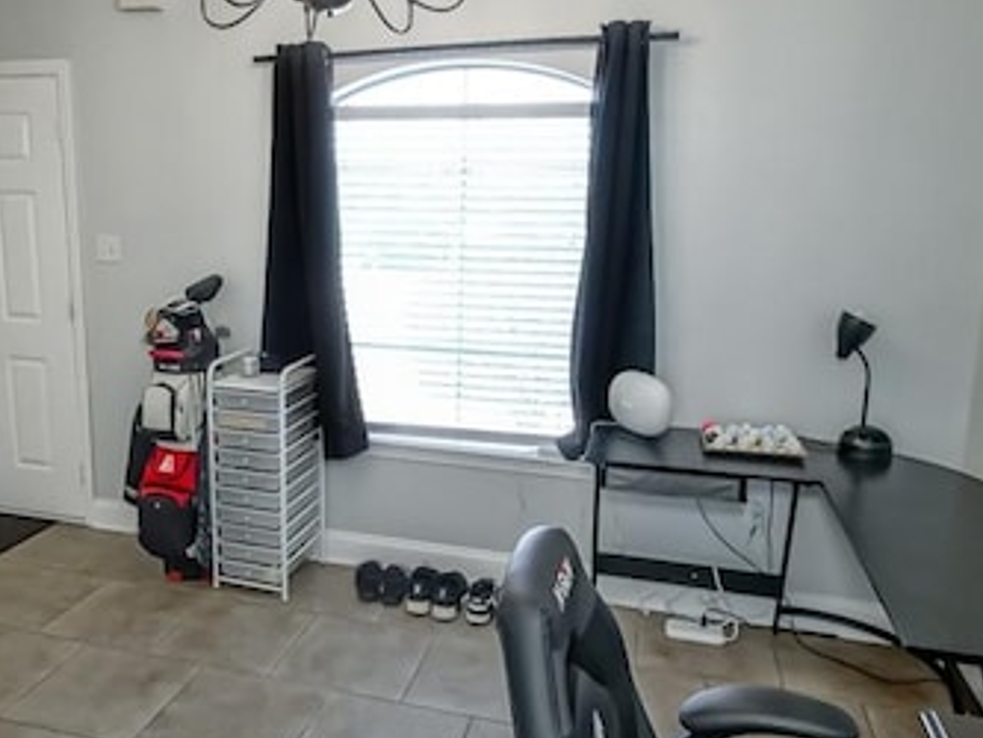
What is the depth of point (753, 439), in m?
2.87
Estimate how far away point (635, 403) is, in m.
2.95
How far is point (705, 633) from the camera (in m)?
3.06
